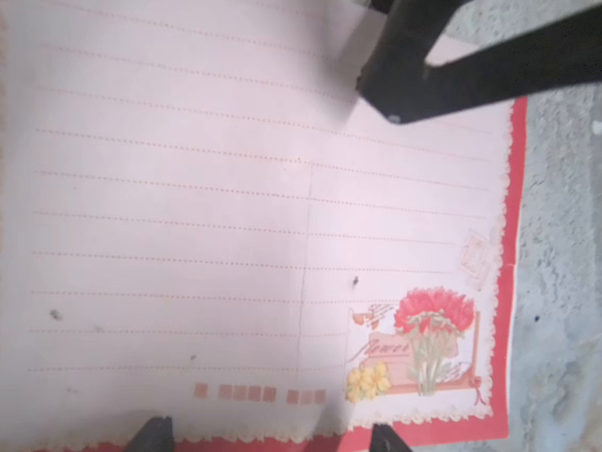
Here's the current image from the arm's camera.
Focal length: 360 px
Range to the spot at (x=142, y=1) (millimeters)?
91 mm

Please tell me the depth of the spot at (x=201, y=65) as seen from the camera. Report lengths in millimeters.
96 mm

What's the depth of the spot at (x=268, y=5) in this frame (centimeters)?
10.3 cm

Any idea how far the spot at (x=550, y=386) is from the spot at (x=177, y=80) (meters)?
0.167 m

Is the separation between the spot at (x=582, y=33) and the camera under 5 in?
Yes

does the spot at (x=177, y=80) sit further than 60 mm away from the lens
Yes

